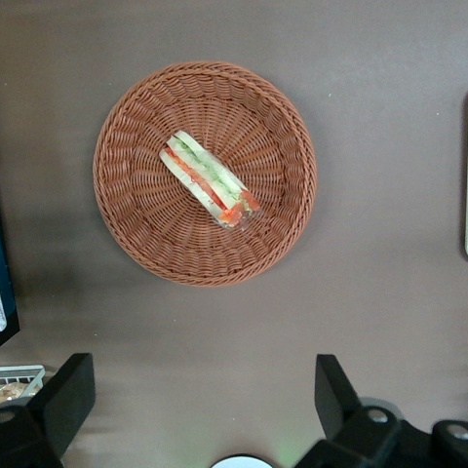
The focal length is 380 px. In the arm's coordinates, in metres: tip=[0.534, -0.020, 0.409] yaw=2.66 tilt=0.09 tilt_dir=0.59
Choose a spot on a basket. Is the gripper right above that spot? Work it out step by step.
Basket: at (140, 215)
Where the gripper would land: (234, 222)
Gap right in the image ≈ -0.139 m
Gap up in the image ≈ -0.008 m
Image right, in the arm's axes = (cos(yaw), sin(yaw)) = (cos(2.66), sin(2.66)) = (-0.886, 0.463)
Image up, in the arm's axes = (-sin(yaw), cos(yaw)) = (-0.463, -0.886)
Move = gap right * image right + gap up * image up = -0.139 * (-0.886, 0.463) + (-0.008) * (-0.463, -0.886) = (0.127, -0.057) m
New position = tip + move = (0.534, -0.020) + (0.127, -0.057) = (0.661, -0.077) m
Length of the move = sqrt(0.127^2 + (-0.057)^2) = 0.139 m
Lined up (within 0.02 m)? 0.139 >= 0.02, so no
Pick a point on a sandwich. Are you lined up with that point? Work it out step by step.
Sandwich: at (210, 180)
Where the gripper would land: (234, 222)
Gap right in the image ≈ -0.027 m
Gap up in the image ≈ 0.050 m
Image right, in the arm's axes = (cos(yaw), sin(yaw)) = (cos(2.66), sin(2.66)) = (-0.886, 0.463)
Image up, in the arm's axes = (-sin(yaw), cos(yaw)) = (-0.463, -0.886)
Move = gap right * image right + gap up * image up = -0.027 * (-0.886, 0.463) + 0.050 * (-0.463, -0.886) = (0.001, -0.057) m
New position = tip + move = (0.534, -0.020) + (0.001, -0.057) = (0.535, -0.077) m
Length of the move = sqrt(0.001^2 + (-0.057)^2) = 0.057 m
Lined up (within 0.02 m)? 0.057 >= 0.02, so no
